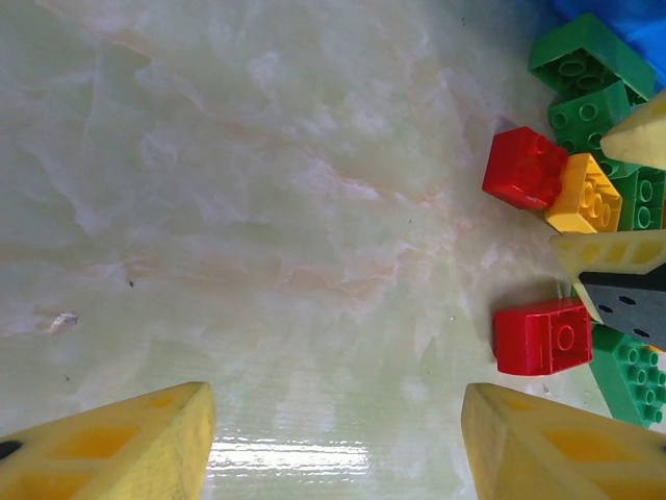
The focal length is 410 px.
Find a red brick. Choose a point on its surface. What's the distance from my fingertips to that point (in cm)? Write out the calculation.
Where the fingertips would meet: at (337, 377), depth: about 9.5 cm
Red brick: at (539, 334), depth: about 20.4 cm
Ahead = object depth - fingertip depth = 20.4 - 9.5 = 10.9 cm
Right of the fingertips: about 10.2 cm
Down from the fingertips: about 1.3 cm
Straight-line distance = sqrt(ahead^2 + right^2 + down^2) = sqrt(10.9^2 + 10.2^2 + 1.3^2) = 15.0 cm
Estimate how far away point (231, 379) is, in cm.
15.5
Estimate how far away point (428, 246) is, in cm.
19.6
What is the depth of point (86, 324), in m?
0.13
